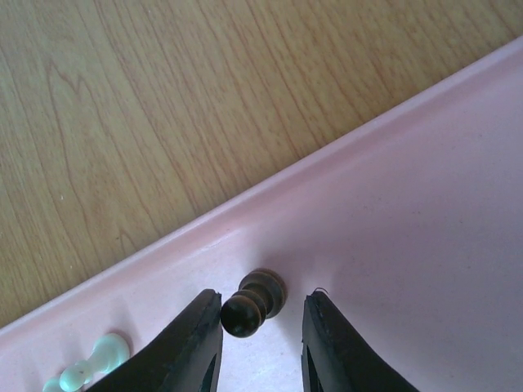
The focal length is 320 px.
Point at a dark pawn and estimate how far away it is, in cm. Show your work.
Location: (258, 300)
Edge pixels: (239, 289), (267, 318)
Span in pixels = √((267 − 239)² + (318 − 289)²) = 40 px
True span ≈ 1.1 cm
Distance = focal length × true span ÷ span in pixels = 320 × 1.1 ÷ 40 = 8.8 cm
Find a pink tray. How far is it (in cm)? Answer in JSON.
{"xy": [398, 218], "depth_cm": 9.6}
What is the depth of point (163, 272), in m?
0.122
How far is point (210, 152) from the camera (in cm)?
11.9
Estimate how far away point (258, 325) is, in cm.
8.7
